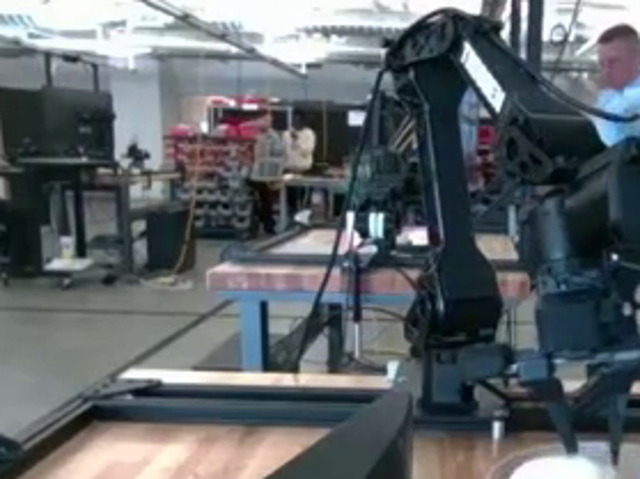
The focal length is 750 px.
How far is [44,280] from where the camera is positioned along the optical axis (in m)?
5.730

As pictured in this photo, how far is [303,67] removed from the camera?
532.8 centimetres

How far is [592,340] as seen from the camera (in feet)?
1.633

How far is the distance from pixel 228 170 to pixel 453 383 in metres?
4.536

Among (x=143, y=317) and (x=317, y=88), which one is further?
(x=317, y=88)

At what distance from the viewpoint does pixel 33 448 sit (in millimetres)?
740

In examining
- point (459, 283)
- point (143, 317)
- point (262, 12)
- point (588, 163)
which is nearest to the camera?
point (588, 163)

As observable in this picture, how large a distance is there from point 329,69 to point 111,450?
485.2 centimetres

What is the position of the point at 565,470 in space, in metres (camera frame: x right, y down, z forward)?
(0.186, 0.177, 0.534)

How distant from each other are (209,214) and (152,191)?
15.96 inches

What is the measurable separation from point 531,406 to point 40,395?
3.128 m

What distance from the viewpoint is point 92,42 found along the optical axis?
5.514 metres

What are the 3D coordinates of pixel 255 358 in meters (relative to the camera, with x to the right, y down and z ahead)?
(-0.165, 0.325, 2.073)

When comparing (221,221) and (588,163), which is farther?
(221,221)

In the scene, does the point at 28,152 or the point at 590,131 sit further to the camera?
the point at 28,152

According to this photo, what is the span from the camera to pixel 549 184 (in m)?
0.551

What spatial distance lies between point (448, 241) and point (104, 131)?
4923 mm

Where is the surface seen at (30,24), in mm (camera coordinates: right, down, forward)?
(-1829, -1390, 5504)

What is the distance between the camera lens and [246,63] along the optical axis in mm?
5465

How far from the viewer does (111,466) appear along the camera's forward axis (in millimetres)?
717

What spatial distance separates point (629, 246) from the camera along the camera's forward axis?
1.610ft

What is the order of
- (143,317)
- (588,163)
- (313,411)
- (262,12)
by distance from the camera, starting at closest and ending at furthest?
(588,163) < (313,411) < (143,317) < (262,12)

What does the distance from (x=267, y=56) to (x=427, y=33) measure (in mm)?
4641
